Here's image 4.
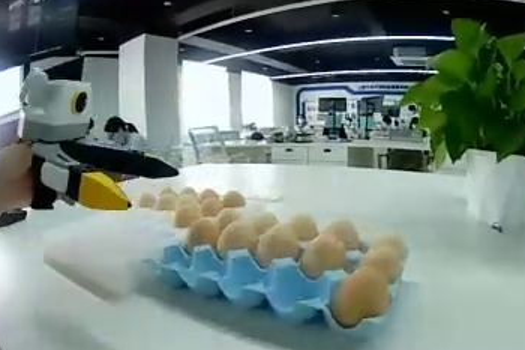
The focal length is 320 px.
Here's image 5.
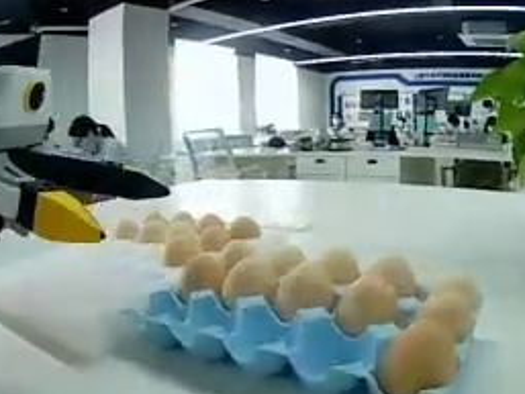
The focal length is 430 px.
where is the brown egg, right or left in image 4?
right
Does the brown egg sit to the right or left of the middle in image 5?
right
